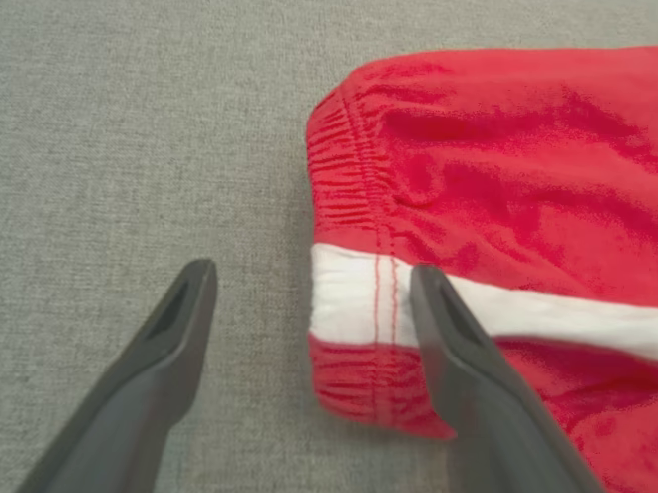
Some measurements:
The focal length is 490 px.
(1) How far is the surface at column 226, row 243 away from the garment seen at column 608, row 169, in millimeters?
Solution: 118
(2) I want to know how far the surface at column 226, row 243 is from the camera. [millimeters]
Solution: 156
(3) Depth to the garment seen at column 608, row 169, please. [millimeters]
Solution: 148
